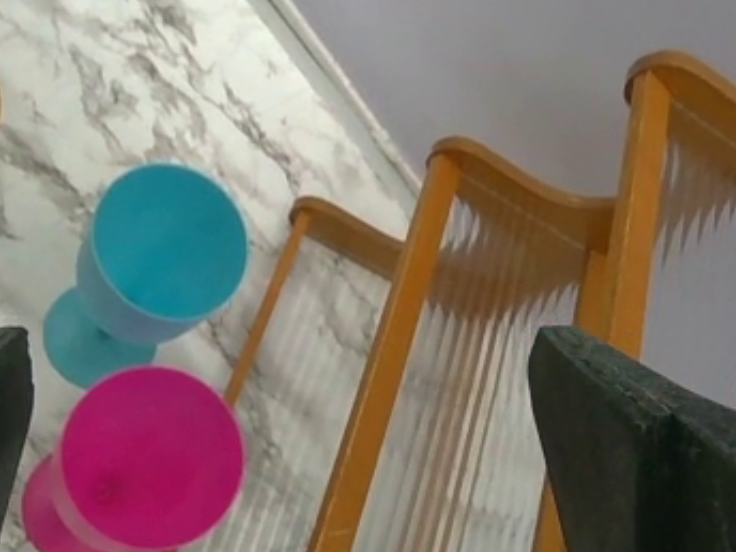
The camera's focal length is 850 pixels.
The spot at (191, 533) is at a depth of 38.3 cm.
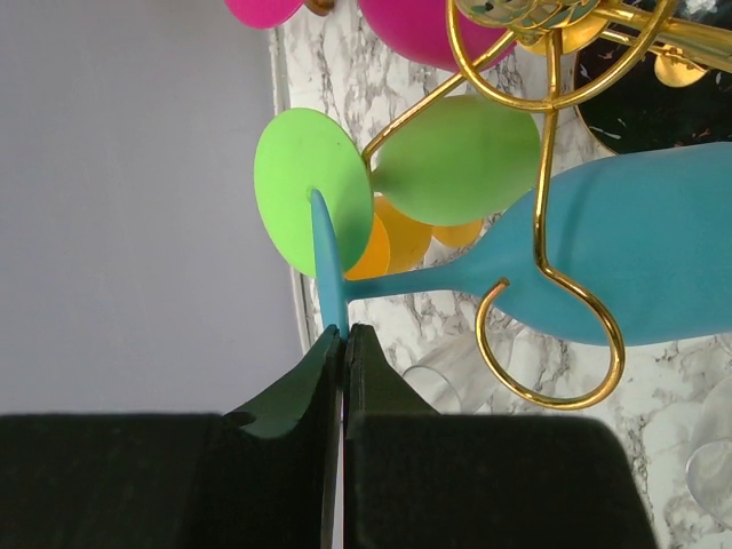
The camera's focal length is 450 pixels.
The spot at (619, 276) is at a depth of 15.3 cm.
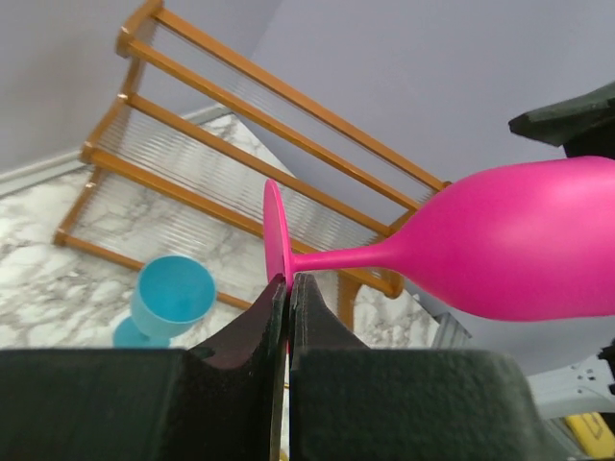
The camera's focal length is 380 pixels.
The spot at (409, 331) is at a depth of 82.8 cm.
